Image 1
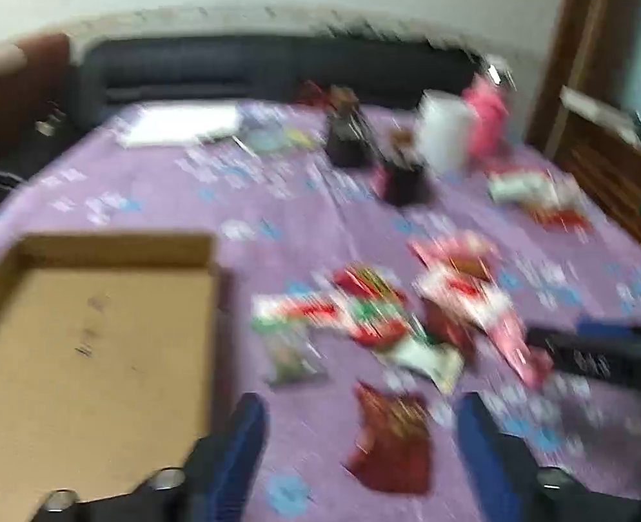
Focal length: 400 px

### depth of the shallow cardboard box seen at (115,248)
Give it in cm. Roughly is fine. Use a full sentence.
From where the picture was taken, the shallow cardboard box seen at (115,248) is about 32 cm away.

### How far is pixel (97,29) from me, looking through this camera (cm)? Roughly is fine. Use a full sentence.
The camera sees pixel (97,29) at a depth of 142 cm.

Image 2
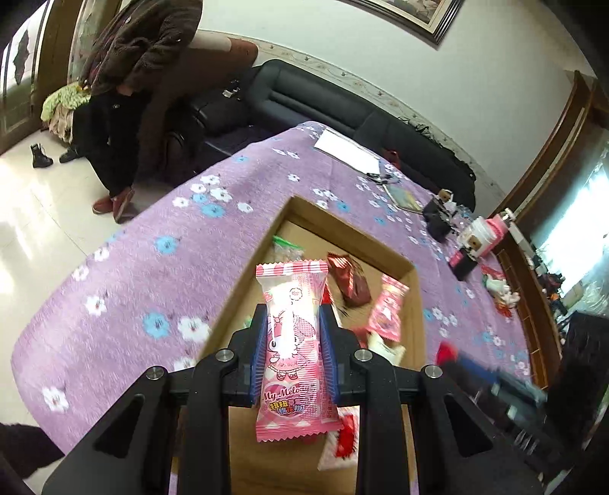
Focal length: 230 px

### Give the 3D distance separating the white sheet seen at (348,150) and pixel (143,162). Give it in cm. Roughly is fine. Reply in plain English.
Straight-line distance, the white sheet seen at (348,150) to pixel (143,162): 114 cm.

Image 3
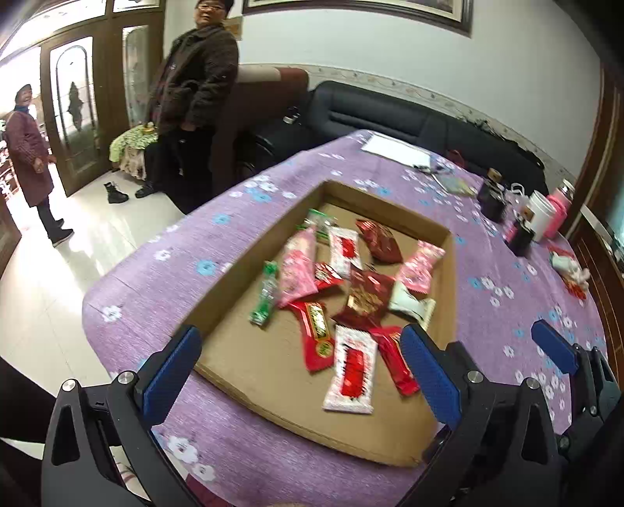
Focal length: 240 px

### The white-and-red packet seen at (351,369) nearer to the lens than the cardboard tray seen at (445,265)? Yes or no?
Yes.

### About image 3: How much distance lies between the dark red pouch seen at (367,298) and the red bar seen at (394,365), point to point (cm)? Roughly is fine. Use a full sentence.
The dark red pouch seen at (367,298) and the red bar seen at (394,365) sit about 7 cm from each other.

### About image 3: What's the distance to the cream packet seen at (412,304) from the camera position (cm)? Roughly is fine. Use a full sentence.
From the lens, the cream packet seen at (412,304) is about 22 cm away.

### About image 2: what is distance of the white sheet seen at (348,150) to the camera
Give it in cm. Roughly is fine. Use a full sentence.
As far as I can tell, the white sheet seen at (348,150) is 59 cm from the camera.

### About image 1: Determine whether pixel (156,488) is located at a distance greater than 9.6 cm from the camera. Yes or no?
No.

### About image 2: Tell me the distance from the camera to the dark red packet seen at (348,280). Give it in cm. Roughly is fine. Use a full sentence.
The photo places the dark red packet seen at (348,280) at a depth of 25 cm.

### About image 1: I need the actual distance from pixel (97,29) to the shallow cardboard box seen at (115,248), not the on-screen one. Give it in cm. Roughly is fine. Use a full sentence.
The distance from pixel (97,29) to the shallow cardboard box seen at (115,248) is 179 cm.

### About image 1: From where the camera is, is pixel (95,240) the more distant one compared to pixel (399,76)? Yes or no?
No.

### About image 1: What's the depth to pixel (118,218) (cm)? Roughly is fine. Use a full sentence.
Looking through the camera, pixel (118,218) is about 38 cm away.

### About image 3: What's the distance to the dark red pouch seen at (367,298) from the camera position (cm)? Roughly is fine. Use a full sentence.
From the lens, the dark red pouch seen at (367,298) is about 21 cm away.

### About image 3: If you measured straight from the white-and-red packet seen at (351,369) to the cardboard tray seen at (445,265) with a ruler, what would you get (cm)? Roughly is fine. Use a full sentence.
Going straight from the white-and-red packet seen at (351,369) to the cardboard tray seen at (445,265) covers 18 cm.

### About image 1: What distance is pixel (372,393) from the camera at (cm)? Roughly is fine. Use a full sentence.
Pixel (372,393) has a depth from the camera of 22 cm.

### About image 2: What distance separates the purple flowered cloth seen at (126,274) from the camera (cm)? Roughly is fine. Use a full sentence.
Along the camera's viewing axis, the purple flowered cloth seen at (126,274) is 17 cm out.

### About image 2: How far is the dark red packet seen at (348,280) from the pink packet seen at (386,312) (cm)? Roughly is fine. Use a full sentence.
Between the dark red packet seen at (348,280) and the pink packet seen at (386,312), the distance is 6 cm.

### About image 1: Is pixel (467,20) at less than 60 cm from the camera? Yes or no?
No.

